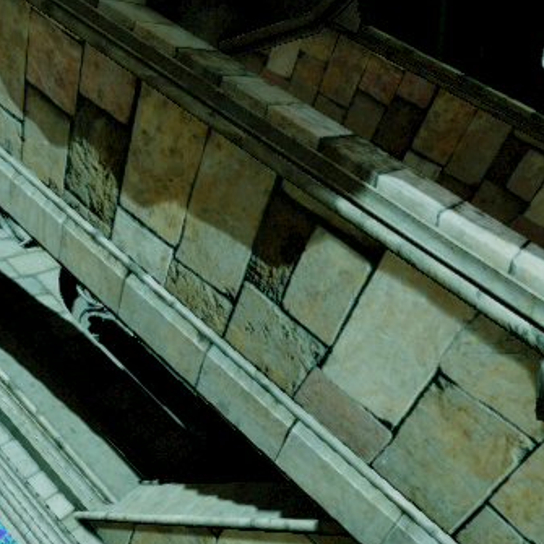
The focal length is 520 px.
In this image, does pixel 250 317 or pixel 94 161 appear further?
pixel 94 161

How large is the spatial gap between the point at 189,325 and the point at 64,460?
3766 millimetres

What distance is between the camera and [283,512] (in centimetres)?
425

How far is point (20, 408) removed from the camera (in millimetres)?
6957

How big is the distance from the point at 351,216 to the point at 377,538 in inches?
85.3

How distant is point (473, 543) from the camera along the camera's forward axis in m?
3.03

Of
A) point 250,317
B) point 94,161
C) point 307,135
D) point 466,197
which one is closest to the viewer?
point 307,135

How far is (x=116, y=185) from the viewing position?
4.17 m

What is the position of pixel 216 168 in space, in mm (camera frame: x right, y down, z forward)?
(-354, -680, 3487)

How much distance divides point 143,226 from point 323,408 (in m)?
1.96

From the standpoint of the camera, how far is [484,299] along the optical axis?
100 inches

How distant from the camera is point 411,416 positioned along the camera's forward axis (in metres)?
3.06

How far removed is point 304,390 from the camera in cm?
354

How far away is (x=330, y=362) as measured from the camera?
3334mm

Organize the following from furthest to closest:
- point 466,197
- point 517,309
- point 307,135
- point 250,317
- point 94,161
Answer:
point 466,197 > point 94,161 > point 250,317 > point 307,135 > point 517,309

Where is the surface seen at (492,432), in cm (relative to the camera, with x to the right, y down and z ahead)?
(122, 89, 277)

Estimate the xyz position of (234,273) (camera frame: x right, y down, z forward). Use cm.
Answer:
(-25, 2, 364)

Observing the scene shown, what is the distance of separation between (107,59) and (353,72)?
594cm

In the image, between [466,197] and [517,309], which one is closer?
[517,309]

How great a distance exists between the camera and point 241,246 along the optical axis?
3.54m

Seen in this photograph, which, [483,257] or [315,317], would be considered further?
[315,317]

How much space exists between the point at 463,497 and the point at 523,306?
1.25 metres

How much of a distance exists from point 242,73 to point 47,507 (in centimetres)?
556
